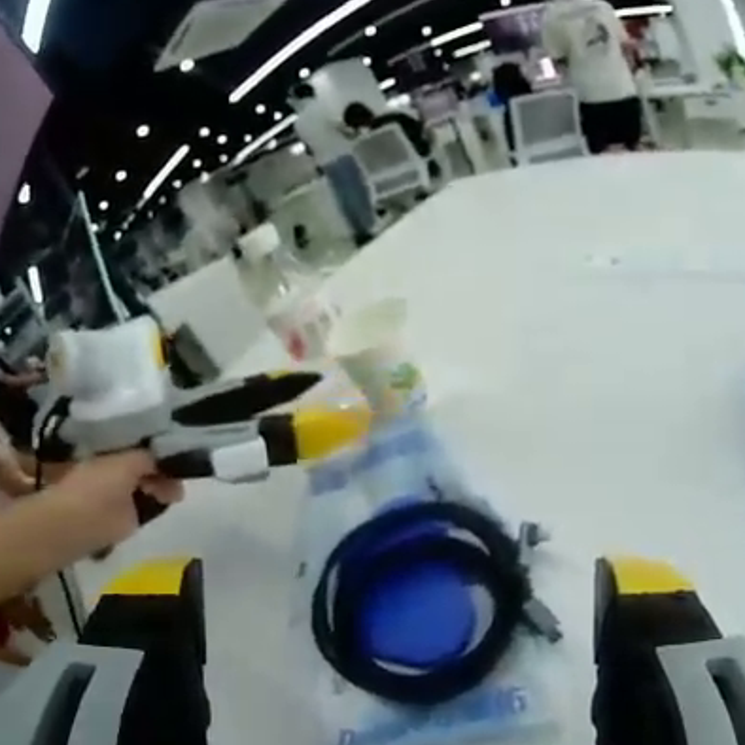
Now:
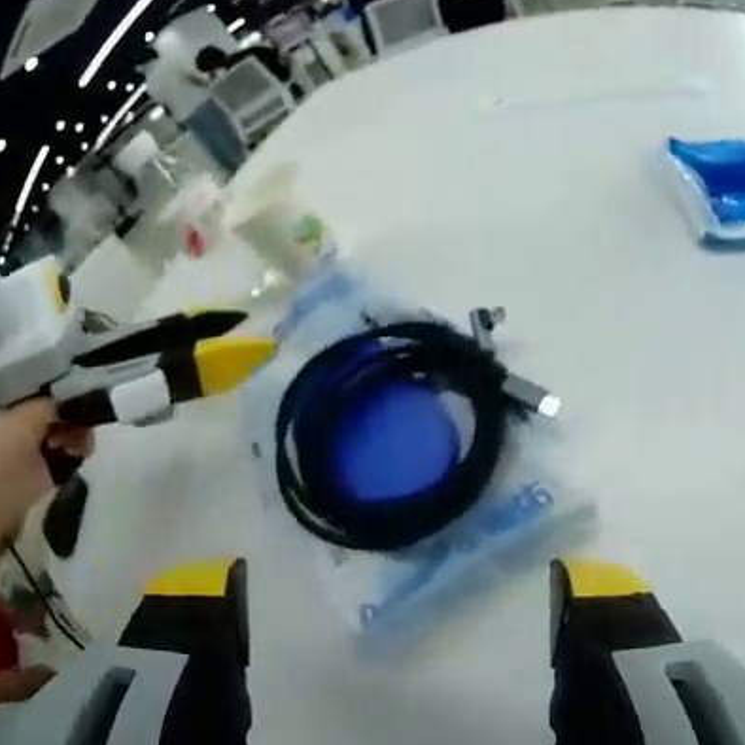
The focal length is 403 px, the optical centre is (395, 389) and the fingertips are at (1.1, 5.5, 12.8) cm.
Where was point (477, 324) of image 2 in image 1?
[524, 537]
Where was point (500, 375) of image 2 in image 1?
[525, 594]
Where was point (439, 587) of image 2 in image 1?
out of view
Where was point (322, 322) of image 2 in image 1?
[393, 473]
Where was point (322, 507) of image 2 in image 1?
[340, 649]
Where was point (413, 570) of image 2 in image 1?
[394, 719]
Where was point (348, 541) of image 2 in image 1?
[351, 678]
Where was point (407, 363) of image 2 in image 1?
[453, 549]
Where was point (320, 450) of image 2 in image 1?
[353, 602]
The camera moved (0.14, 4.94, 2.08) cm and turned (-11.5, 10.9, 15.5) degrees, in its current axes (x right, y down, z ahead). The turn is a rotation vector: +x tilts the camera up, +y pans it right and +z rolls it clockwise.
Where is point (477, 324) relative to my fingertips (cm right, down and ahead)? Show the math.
Match in image 1: (524, 537)
Lens distortion: too large to triangulate
Depth ≈ 18.0 cm
Right of the camera = (x - centre x) * depth / focal length = (477 - 395) * 18.0 / 403 = 3.7 cm
Down from the camera = (y - centre y) * depth / focal length = (324 - 389) * 18.0 / 403 = -2.9 cm
From the fingertips = (right, down, depth) - fingertips = (3.7, -2.9, 18.0) - (1.1, 5.5, 12.8) = (2.6, -8.4, 5.2) cm
Would the fingertips close on that exact spot? no
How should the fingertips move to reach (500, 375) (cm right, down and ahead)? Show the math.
Match in image 1: (525, 594)
Lens distortion: too large to triangulate
Depth ≈ 16.1 cm
Right of the camera = (x - centre x) * depth / focal length = (500 - 395) * 16.1 / 403 = 4.2 cm
Down from the camera = (y - centre y) * depth / focal length = (375 - 389) * 16.1 / 403 = -0.6 cm
From the fingertips = (right, down, depth) - fingertips = (4.2, -0.6, 16.1) - (1.1, 5.5, 12.8) = (3.1, -6.1, 3.3) cm
Would the fingertips close on that exact spot? no
